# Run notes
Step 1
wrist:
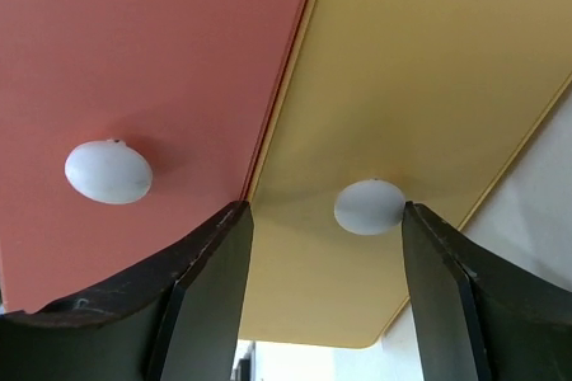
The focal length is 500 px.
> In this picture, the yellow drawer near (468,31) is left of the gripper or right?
Right
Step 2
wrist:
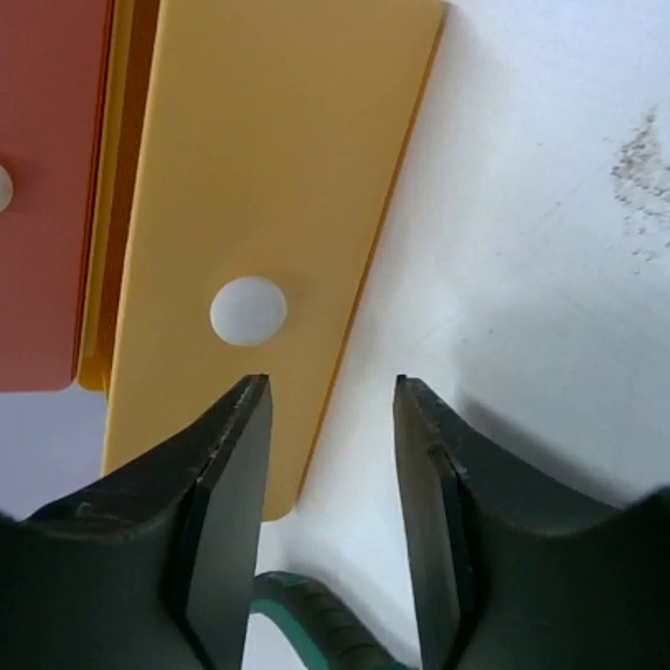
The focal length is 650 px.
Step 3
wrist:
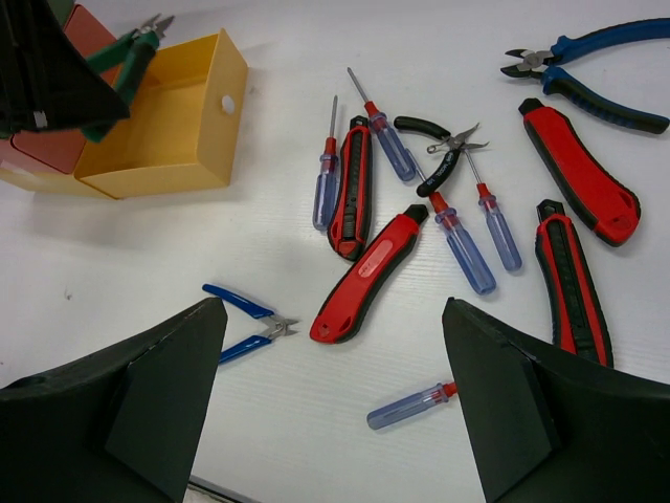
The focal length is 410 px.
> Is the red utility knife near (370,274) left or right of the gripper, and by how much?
33 mm right
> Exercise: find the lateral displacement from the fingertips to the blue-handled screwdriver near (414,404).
66 mm right
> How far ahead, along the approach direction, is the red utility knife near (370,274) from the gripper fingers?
143 mm
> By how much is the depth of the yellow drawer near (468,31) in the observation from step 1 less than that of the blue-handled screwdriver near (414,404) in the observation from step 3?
217 mm
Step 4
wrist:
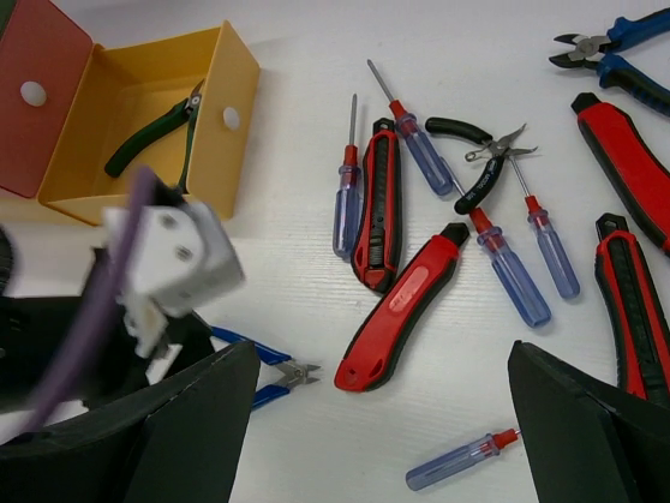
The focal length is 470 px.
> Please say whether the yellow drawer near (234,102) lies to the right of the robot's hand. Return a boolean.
False
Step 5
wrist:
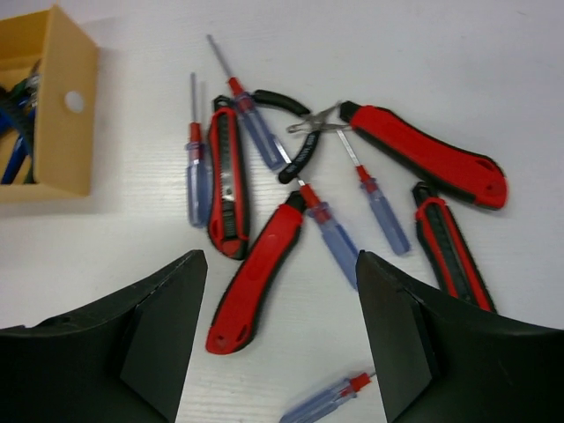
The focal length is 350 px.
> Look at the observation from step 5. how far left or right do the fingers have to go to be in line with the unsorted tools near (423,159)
118 mm right
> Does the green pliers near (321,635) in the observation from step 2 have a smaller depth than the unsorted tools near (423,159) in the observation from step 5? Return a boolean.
True
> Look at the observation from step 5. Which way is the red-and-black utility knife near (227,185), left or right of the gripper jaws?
Left
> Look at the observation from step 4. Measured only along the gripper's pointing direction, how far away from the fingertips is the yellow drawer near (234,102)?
357 mm
